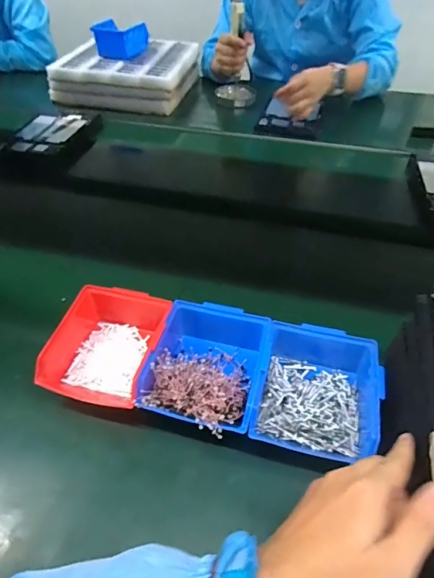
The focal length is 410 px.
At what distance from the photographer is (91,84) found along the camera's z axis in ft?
3.51

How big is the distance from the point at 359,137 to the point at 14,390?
1163 millimetres

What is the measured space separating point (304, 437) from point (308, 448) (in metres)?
0.01

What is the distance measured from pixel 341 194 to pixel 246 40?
971 mm

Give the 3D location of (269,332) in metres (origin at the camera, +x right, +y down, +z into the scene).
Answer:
(0.061, 0.050, 0.469)

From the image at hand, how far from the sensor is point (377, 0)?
1.05 m

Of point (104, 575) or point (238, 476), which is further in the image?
point (238, 476)

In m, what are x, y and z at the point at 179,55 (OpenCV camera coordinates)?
(-0.107, -0.661, 1.146)

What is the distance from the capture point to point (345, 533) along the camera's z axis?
0.26 metres

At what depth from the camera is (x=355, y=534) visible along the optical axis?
0.844 ft

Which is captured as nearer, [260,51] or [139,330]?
[139,330]

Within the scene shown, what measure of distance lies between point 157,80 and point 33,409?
0.88m

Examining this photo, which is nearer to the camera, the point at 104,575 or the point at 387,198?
the point at 104,575

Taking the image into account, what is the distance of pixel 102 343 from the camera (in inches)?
20.16

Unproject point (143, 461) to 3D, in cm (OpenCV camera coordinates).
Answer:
(-8.1, 19.1, 44.8)

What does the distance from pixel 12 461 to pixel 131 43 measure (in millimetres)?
1070

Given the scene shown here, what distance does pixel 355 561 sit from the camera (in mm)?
249

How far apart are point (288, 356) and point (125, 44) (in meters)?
0.98

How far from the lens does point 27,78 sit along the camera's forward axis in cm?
131.3

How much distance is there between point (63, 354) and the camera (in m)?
0.48

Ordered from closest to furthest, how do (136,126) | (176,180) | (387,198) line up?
1. (136,126)
2. (176,180)
3. (387,198)

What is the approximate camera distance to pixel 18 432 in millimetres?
454

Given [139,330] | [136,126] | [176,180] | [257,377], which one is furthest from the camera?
[176,180]
